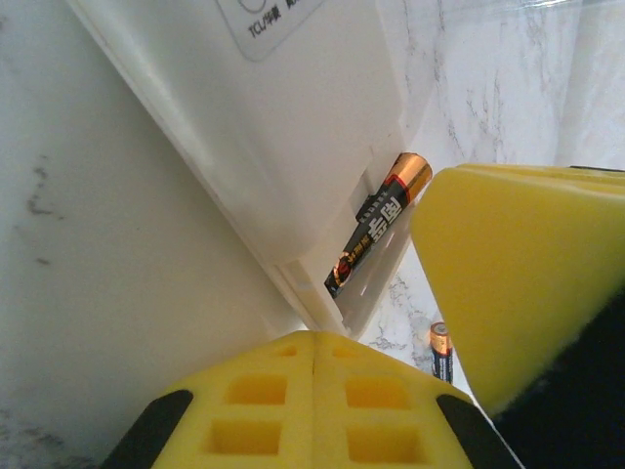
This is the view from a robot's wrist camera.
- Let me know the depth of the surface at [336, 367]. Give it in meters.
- Approximately 0.072 m
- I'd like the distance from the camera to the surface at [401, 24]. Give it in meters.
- Approximately 0.122 m
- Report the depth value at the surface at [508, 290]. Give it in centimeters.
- Approximately 5.6 cm
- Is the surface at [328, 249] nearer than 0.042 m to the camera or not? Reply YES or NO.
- NO
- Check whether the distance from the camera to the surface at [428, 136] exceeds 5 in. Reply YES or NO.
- YES
